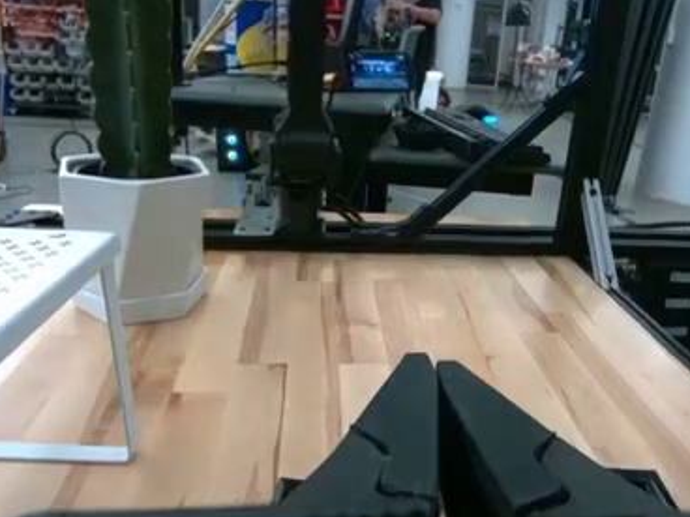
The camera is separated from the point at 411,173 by 122.8 cm.
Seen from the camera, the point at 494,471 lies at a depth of 6.7 cm.
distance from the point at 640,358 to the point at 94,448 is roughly 50.2 cm
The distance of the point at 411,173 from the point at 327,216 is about 40.4 cm.
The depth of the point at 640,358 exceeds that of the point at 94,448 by 14.7 cm.
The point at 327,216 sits 87.4 cm from the camera.
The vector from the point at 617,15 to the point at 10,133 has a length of 453.7 cm.
